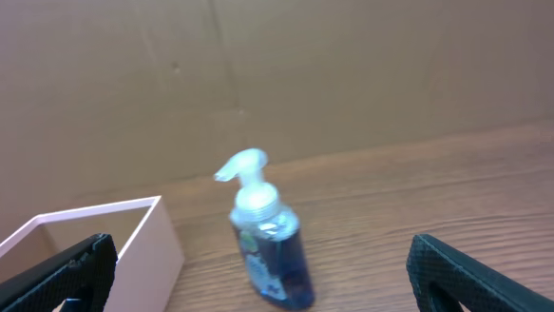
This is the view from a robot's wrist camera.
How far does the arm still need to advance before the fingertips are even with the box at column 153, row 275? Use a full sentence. Looking down the gripper's axis, the fingertips are behind the box at column 153, row 275 by 17 centimetres.
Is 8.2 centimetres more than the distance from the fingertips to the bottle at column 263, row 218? no
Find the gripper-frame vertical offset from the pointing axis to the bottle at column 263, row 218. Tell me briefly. Move the gripper 11 centimetres down.
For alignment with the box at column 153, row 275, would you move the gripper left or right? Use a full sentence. Aligning the TCP with the box at column 153, row 275 requires a shift to the left.
